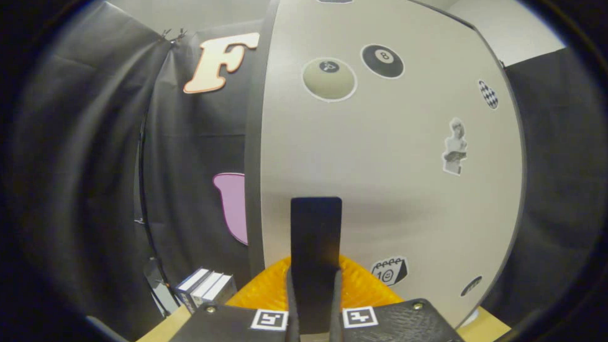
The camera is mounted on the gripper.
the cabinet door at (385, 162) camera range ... 14.0 centimeters
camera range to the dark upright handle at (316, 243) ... 10.9 centimeters
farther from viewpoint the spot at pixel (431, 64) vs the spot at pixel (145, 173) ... the spot at pixel (145, 173)
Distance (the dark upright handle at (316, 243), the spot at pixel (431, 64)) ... 21.2 centimeters
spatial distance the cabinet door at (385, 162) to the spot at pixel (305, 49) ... 11.9 centimeters
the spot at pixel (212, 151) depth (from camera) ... 51.6 centimeters
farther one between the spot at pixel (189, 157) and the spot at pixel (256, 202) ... the spot at pixel (189, 157)
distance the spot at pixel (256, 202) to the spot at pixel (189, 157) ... 48.4 centimeters
